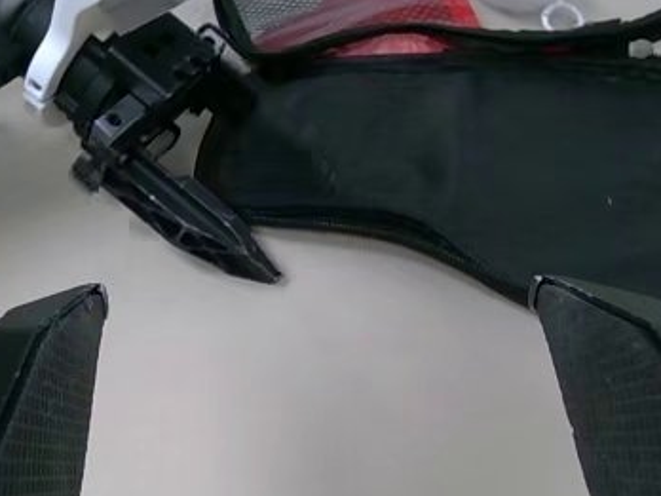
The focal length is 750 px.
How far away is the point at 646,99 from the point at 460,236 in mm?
129

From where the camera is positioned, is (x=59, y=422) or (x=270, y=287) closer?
(x=59, y=422)

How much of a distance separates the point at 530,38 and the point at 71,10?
21.7 cm

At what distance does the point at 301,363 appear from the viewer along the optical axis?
257 mm

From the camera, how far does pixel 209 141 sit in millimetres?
335

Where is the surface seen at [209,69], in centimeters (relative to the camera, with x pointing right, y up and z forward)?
(-5.2, 7.6, 31.3)

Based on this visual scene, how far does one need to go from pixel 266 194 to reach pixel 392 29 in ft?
0.391

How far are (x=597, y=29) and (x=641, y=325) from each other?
31.9cm

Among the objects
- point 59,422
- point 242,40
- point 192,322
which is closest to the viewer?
point 59,422

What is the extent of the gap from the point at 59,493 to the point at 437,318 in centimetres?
20.3

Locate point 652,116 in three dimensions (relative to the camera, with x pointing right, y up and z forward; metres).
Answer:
(0.141, 0.058, 0.347)

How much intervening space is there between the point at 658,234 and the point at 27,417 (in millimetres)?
277

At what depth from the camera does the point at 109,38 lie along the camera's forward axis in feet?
0.909

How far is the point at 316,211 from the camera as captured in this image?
0.997ft

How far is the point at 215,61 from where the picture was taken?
1.030ft

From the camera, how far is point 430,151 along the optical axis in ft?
1.076

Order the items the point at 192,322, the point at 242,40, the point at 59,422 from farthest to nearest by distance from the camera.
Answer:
1. the point at 242,40
2. the point at 192,322
3. the point at 59,422

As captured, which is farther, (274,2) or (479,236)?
(274,2)

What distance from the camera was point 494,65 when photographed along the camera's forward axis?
1.208ft

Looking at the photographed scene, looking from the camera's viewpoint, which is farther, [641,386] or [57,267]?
[57,267]

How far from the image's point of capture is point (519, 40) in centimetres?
36.7

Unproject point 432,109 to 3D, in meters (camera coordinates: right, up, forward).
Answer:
(0.045, 0.063, 0.347)

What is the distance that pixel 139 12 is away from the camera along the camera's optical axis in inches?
10.51
